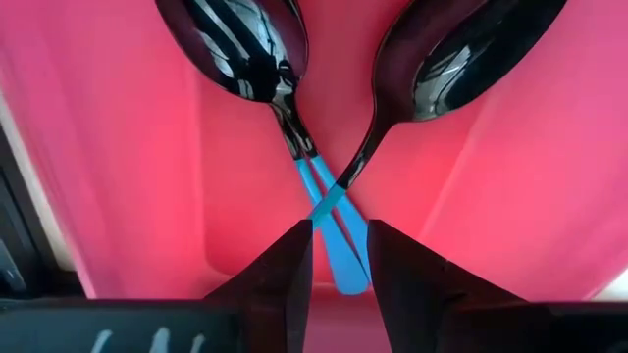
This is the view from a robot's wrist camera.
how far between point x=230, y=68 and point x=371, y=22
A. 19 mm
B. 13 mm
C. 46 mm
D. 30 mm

C

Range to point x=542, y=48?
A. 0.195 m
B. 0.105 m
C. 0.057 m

B

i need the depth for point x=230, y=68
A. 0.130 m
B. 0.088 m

B

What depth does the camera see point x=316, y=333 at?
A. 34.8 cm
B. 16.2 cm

B

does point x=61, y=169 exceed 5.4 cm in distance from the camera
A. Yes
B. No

A

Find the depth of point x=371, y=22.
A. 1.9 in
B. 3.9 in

B

